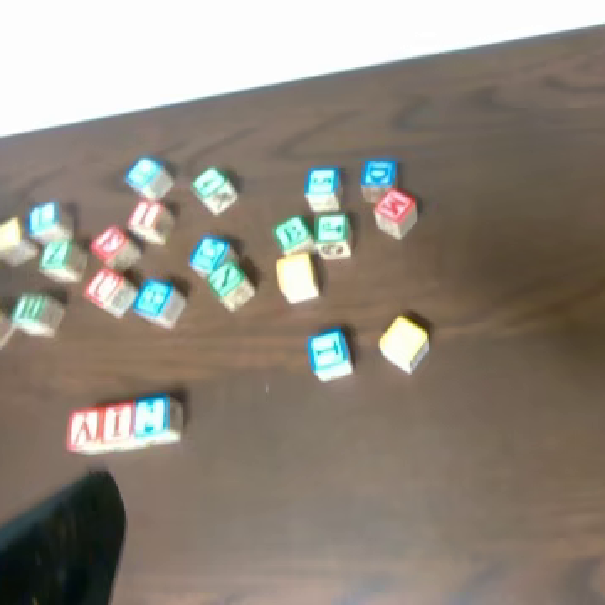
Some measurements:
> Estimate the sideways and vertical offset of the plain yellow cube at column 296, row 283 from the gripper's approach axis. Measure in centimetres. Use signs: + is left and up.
(7.8, -12.0)
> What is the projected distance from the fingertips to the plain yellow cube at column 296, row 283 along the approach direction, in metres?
0.383
